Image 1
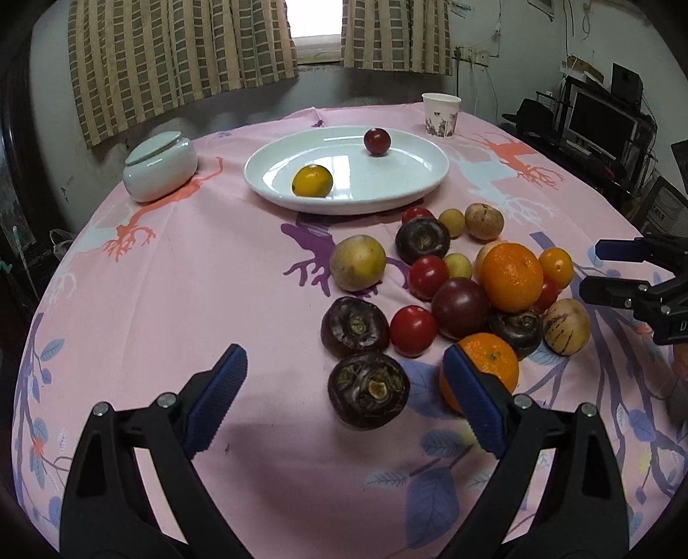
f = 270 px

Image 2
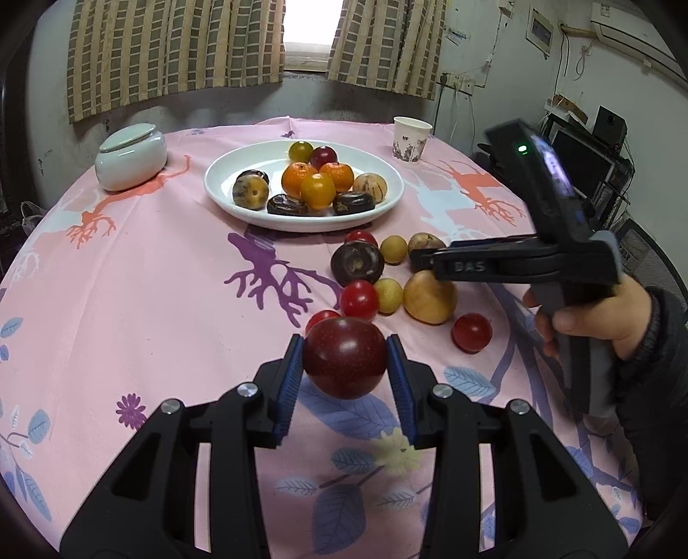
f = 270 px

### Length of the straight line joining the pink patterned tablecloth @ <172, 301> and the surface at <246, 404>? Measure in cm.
15.9

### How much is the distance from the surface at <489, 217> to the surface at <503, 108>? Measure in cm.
129.0

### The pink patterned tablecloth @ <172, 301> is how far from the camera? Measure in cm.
18.3

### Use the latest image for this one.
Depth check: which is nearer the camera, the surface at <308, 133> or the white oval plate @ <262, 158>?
white oval plate @ <262, 158>

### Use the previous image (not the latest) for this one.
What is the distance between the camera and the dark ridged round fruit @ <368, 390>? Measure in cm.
12.3

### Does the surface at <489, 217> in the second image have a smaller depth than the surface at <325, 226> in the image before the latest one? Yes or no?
no

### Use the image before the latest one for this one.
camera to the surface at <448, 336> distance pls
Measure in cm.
15.0

